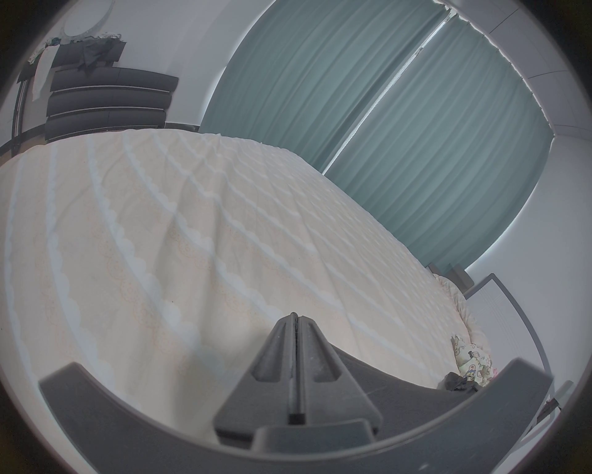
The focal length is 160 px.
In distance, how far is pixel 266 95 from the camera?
123.4cm

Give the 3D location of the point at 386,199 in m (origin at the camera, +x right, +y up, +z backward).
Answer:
(0.835, 0.339, -1.323)

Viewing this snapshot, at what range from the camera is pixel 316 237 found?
0.349 m

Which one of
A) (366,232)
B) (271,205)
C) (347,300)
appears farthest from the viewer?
(366,232)

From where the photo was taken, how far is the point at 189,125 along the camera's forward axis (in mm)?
1653

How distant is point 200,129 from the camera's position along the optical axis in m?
1.641

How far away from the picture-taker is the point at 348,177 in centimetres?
135.5

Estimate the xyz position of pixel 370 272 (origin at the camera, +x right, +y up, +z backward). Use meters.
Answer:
(0.191, -0.091, -0.383)

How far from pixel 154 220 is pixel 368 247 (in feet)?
1.815

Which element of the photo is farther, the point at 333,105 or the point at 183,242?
the point at 333,105

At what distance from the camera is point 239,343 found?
12.5 centimetres

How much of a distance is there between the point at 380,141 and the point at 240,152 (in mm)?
1261

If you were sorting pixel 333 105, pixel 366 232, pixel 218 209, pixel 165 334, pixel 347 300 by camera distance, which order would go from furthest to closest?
pixel 333 105 → pixel 366 232 → pixel 347 300 → pixel 218 209 → pixel 165 334

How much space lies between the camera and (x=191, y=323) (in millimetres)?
111

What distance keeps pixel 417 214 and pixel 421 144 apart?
2.070ft

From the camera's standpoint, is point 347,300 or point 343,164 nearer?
point 347,300

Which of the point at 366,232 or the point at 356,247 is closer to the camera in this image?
the point at 356,247

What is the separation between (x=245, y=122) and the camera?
1.424 metres

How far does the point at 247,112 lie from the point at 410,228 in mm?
2020

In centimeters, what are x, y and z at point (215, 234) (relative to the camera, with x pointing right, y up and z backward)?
(-10.4, 0.4, -19.5)

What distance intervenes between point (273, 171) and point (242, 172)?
16.1cm

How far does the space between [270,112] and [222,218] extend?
160.5 cm

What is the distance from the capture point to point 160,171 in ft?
0.696
